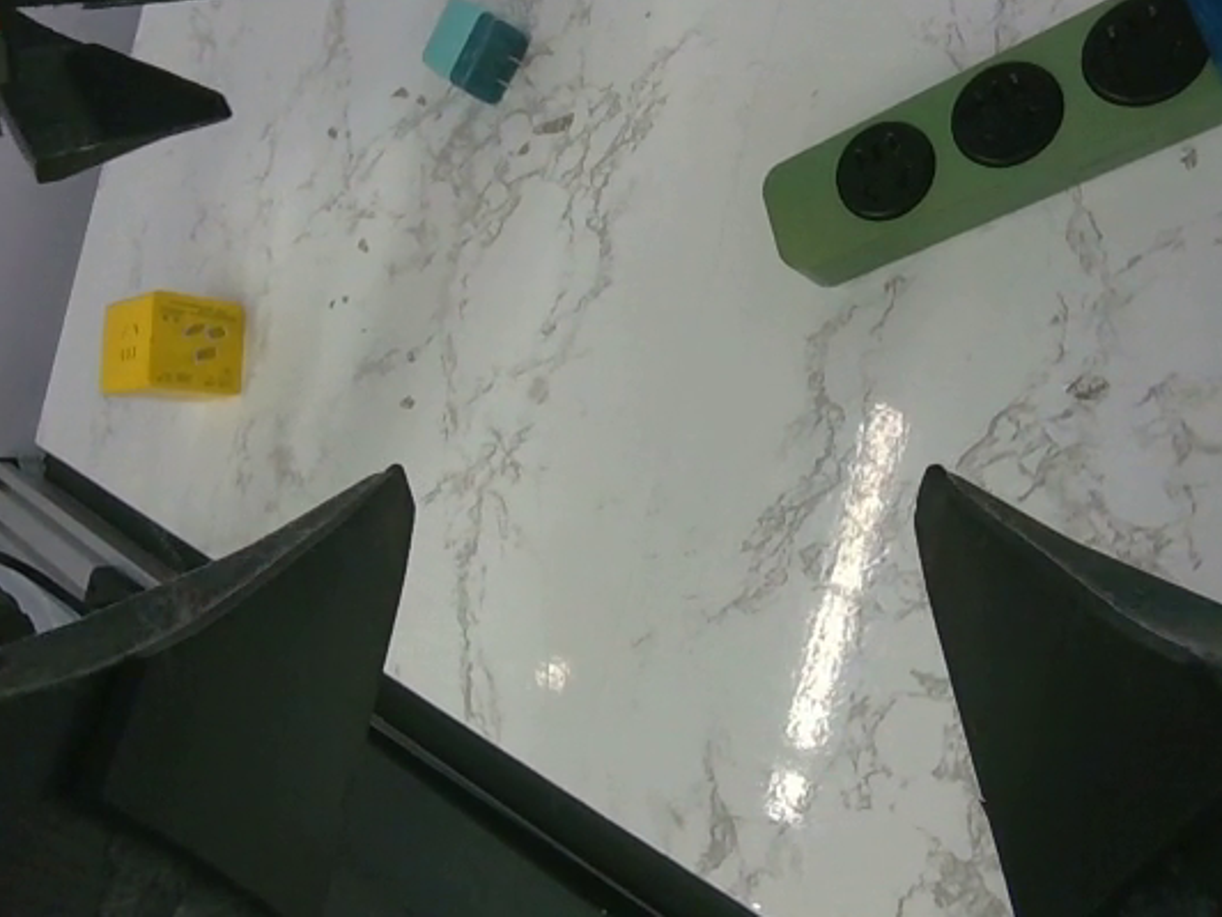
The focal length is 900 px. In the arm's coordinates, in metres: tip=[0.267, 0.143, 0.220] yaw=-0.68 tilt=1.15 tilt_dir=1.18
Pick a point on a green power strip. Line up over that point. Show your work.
Green power strip: pixel (894, 187)
Where the gripper would land: (978, 518)
Offset right in the picture ≈ -0.013 m
Offset up in the picture ≈ 0.116 m
Picture right, in the arm's axes = (cos(yaw), sin(yaw)) = (cos(-0.68), sin(-0.68)) = (0.778, -0.629)
Picture up, in the arm's axes = (-sin(yaw), cos(yaw)) = (0.629, 0.778)
Move = offset right × picture right + offset up × picture up = -0.013 × (0.778, -0.629) + 0.116 × (0.629, 0.778) = (0.063, 0.098) m
Target = tip + move = (0.267, 0.143) + (0.063, 0.098) = (0.330, 0.241) m
Length of the move = √(0.063² + 0.098²) = 0.117 m
Lined up before moving (within 0.02 m)? 0.117 ≥ 0.02, so no
